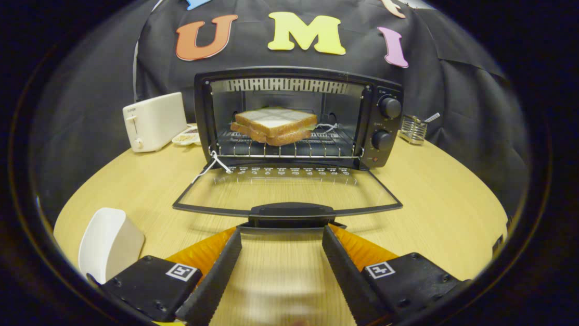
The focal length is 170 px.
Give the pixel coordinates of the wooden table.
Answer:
(438,202)

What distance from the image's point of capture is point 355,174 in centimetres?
28.7

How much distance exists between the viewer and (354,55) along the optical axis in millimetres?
562

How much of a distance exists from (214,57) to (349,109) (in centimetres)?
62.9

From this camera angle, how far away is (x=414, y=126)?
0.445m

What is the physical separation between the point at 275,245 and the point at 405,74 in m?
0.998

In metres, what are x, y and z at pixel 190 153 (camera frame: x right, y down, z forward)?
(-0.226, -0.024, 0.337)

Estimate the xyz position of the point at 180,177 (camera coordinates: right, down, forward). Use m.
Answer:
(-0.195, 0.030, 0.252)

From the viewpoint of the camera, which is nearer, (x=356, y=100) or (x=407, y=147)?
(x=356, y=100)

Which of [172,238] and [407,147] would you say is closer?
[172,238]

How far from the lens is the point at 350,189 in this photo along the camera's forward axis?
0.246 metres

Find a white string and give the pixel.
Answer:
(228,170)

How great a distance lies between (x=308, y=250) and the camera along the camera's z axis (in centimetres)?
14.7

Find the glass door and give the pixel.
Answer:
(287,192)

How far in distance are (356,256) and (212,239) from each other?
0.109 m

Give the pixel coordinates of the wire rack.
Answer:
[285,149]

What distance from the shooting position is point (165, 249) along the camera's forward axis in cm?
11.8

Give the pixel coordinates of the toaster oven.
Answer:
(298,116)

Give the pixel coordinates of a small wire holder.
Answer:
(412,128)

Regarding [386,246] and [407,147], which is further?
[407,147]

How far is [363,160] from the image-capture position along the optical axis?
274mm

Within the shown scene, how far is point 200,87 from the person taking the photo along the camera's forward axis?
0.196 m

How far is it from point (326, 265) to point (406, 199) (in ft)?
0.597
